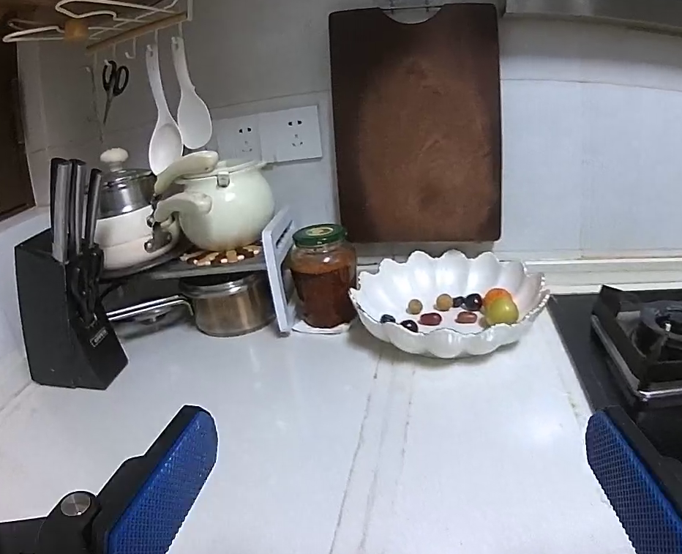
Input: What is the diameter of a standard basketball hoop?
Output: 18 inches (about 46 cm)
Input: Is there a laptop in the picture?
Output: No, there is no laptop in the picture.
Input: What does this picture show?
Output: A kitchen counter with a knife block, pots, a jar and a scalloped bowl of small fruits, seen from behind a gripper with blue pads.
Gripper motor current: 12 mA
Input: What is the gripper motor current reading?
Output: The gripper motor current is 12 mA.
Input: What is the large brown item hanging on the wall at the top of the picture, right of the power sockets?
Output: A cutting board
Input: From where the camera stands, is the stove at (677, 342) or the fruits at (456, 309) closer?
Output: the stove
